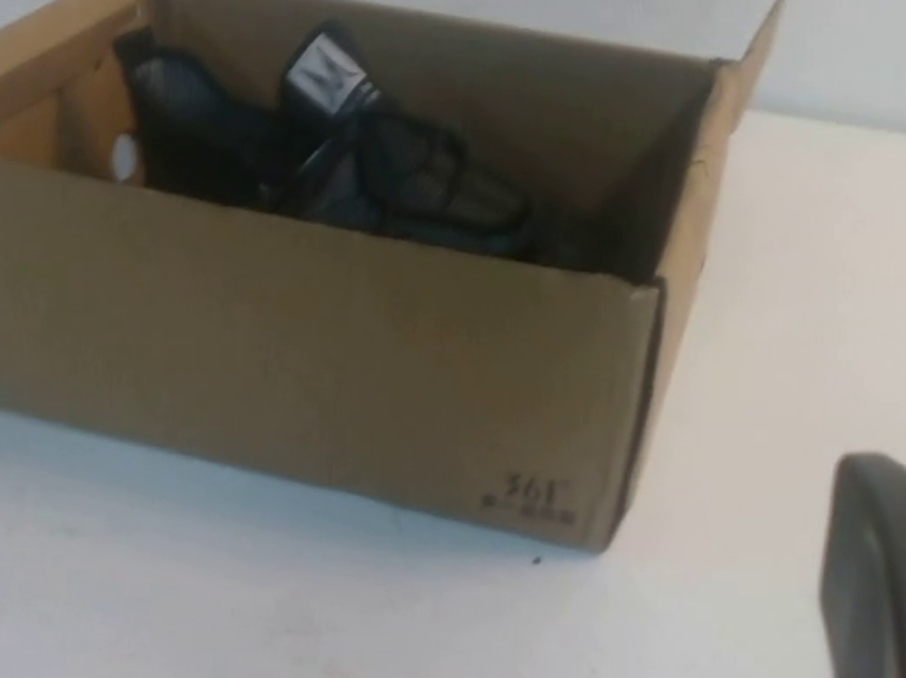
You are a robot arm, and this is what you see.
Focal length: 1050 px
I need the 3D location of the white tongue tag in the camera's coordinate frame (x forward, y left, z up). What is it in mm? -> (487, 80, 118)
